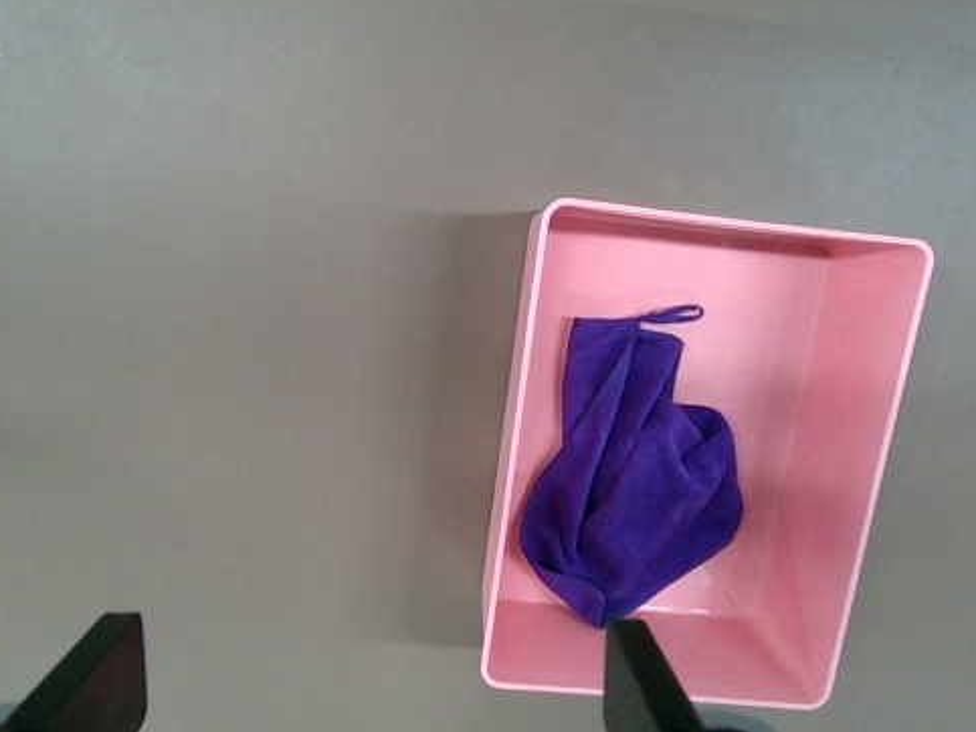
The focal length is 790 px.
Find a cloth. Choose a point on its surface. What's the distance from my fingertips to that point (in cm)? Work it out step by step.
Where the fingertips would meet: pixel (384, 635), depth ≈ 16.4 cm
Cloth: pixel (635, 494), depth ≈ 57.3 cm
Ahead = object depth − fingertip depth = 57.3 − 16.4 = 40.9 cm
Right of the fingertips ≈ 15.7 cm
Down from the fingertips ≈ 4.5 cm
Distance = √(ahead² + right² + down²) = √(40.9² + 15.7² + 4.5²) = 44.0 cm
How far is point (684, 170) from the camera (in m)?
0.55
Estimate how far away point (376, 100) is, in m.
0.53
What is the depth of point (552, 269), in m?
0.56
